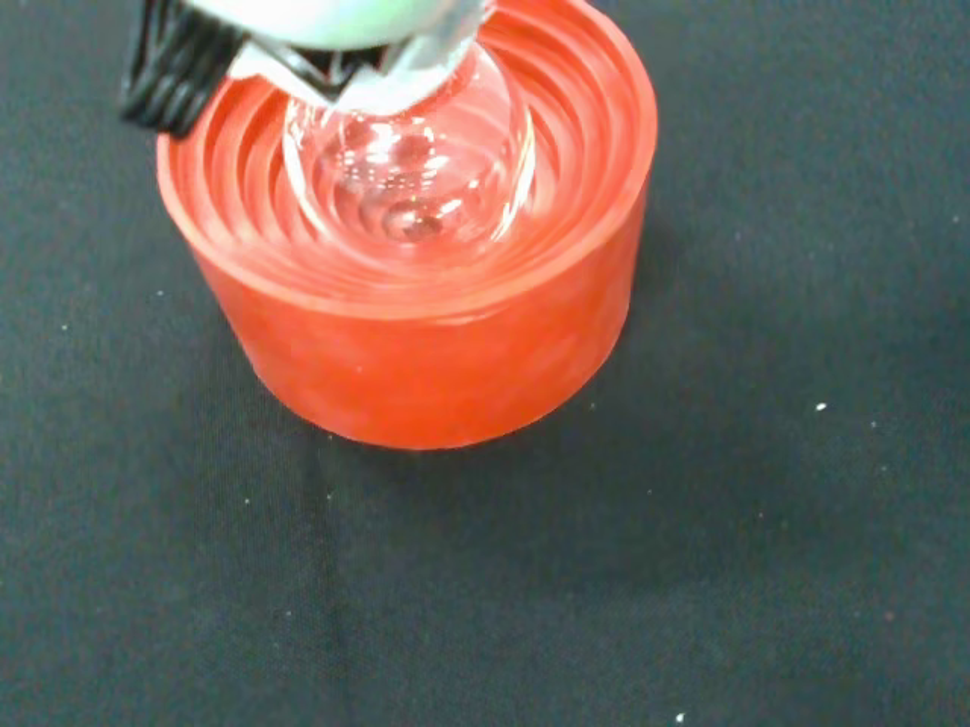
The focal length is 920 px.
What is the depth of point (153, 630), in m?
0.179
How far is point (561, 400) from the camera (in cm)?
19.9
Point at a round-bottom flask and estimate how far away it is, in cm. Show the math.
Location: (419, 188)
Opposite edges: (302, 206), (532, 133)
Size in the image = √((532 − 302)² + (206 − 133)²) = 241 px
True size ≈ 4.7 cm
Depth = focal length × true size / size in the image = 920 × 4.7 / 241 = 17.9 cm
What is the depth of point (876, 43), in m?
0.257
